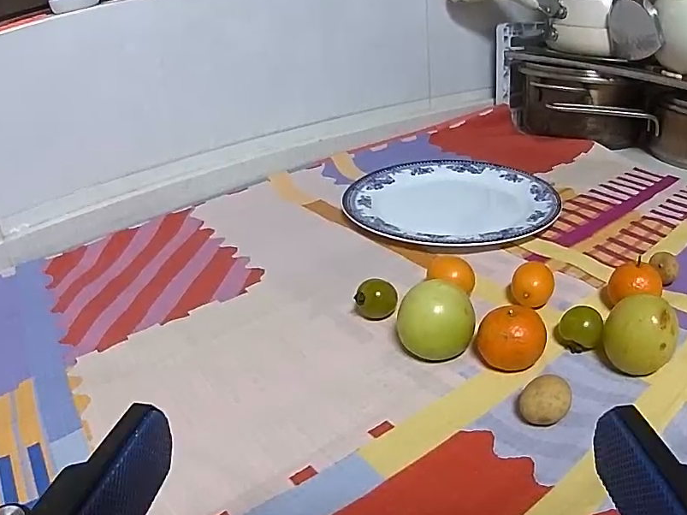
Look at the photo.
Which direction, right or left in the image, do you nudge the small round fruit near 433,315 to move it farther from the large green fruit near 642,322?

Left

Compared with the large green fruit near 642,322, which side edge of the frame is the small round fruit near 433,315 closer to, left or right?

Left

